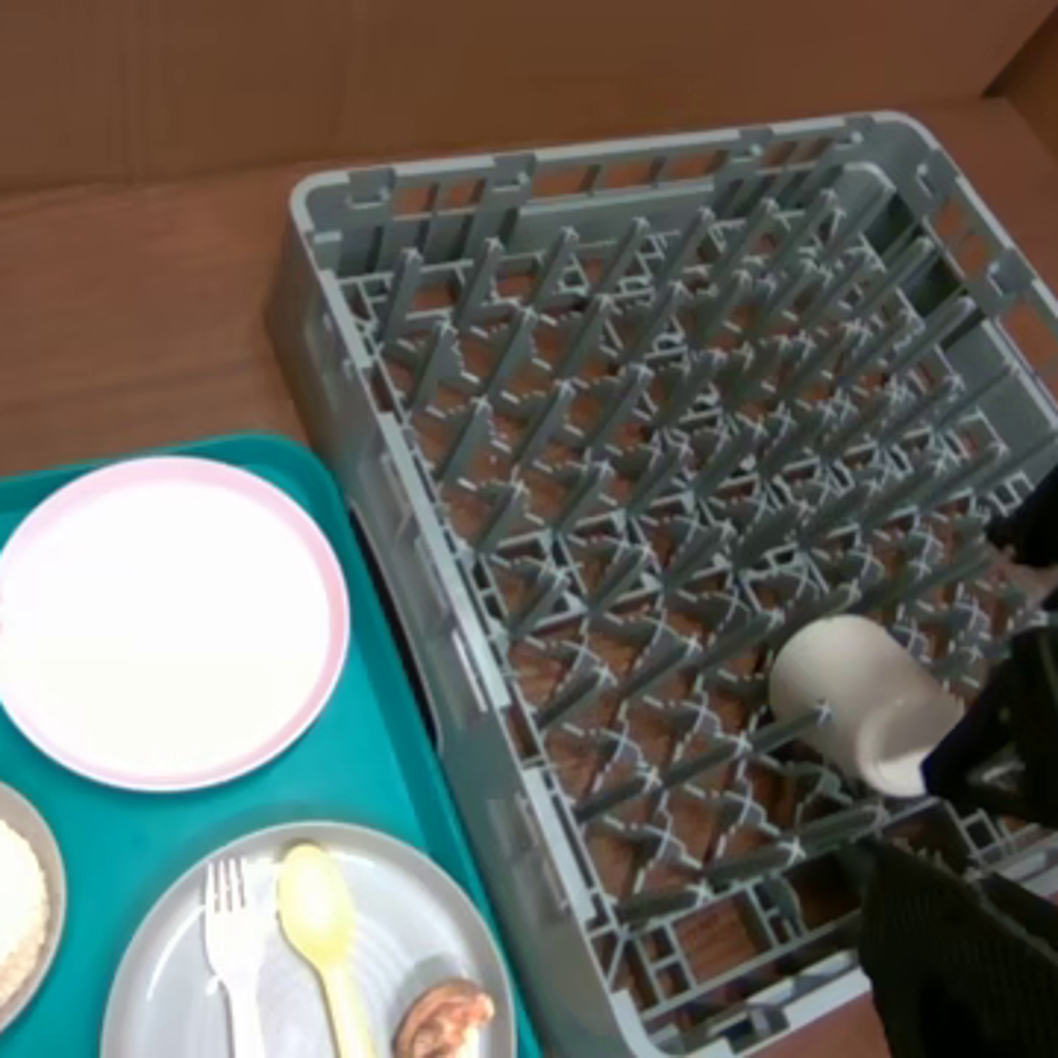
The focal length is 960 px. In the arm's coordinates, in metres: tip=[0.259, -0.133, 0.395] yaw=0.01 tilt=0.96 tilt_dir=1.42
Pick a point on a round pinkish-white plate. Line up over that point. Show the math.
Round pinkish-white plate: at (168, 648)
Where the gripper would land: (216, 1000)
Gap right in the picture ≈ -0.042 m
Gap up in the picture ≈ 0.167 m
Picture right, in the arm's axes = (cos(yaw), sin(yaw)) = (cos(0.01), sin(0.01)) = (1.000, 0.010)
Picture up, in the arm's axes = (-sin(yaw), cos(yaw)) = (-0.010, 1.000)
Move = gap right × picture right + gap up × picture up = -0.042 × (1.000, 0.010) + 0.167 × (-0.010, 1.000) = (-0.044, 0.167) m
Target = tip + move = (0.259, -0.133) + (-0.044, 0.167) = (0.215, 0.034) m
Length of the move = √((-0.044)² + 0.167²) = 0.173 m
Already lined up (within 0.02 m)? 0.173 ≥ 0.02, so no
